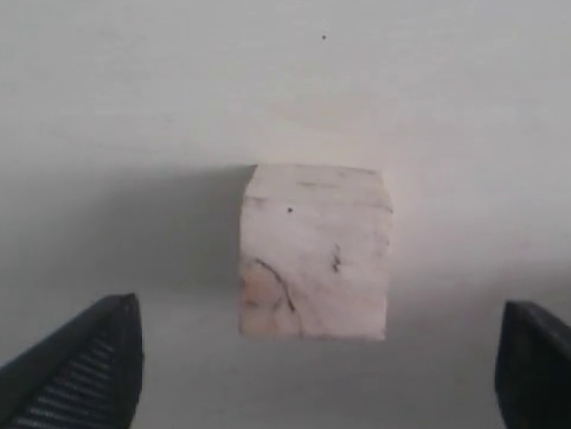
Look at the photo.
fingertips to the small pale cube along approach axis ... 3.9 cm
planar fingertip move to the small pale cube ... left by 0.3 cm / up by 0.9 cm
